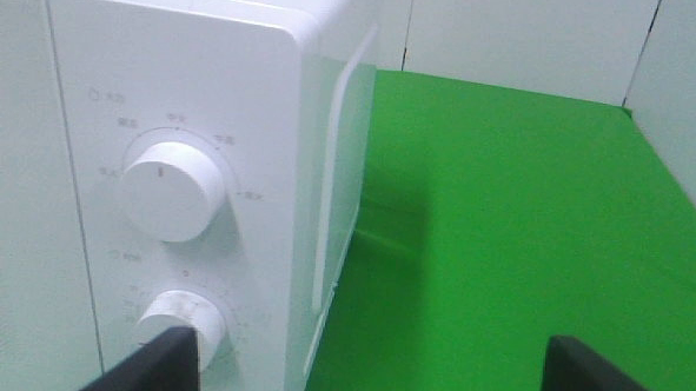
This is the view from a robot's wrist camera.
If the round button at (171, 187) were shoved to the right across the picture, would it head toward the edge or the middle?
the middle
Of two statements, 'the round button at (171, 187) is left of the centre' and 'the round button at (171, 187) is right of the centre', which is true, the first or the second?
the first
